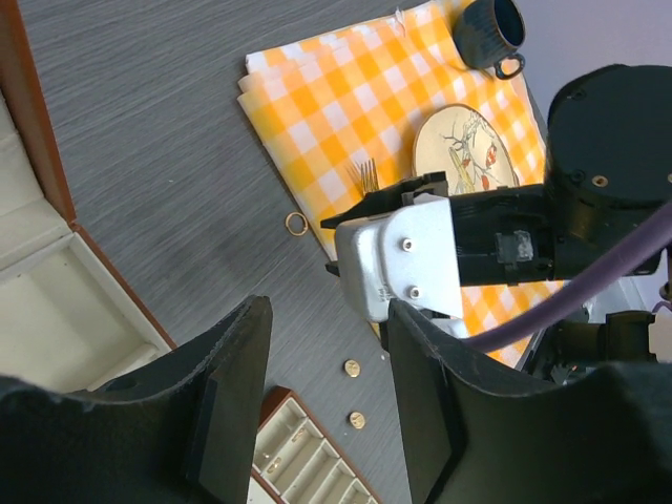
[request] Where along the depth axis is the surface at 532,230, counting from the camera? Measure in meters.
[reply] 0.213 m.
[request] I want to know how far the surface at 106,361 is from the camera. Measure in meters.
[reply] 0.265 m.
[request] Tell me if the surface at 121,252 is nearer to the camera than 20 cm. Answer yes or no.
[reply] No.
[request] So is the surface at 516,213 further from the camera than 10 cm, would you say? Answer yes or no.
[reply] Yes.
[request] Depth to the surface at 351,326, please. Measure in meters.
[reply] 0.391 m.
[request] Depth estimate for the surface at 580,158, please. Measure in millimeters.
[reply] 150 mm.
